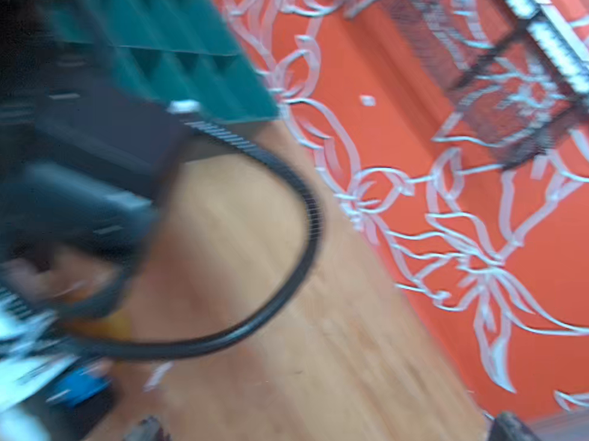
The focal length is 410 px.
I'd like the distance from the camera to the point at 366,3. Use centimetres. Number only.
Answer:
61.8
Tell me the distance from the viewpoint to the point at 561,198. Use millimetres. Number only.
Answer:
535
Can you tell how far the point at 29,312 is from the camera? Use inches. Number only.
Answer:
8.0
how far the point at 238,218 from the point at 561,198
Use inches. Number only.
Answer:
17.5
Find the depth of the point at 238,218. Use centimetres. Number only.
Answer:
52.7
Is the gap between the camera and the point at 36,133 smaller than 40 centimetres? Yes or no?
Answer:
yes
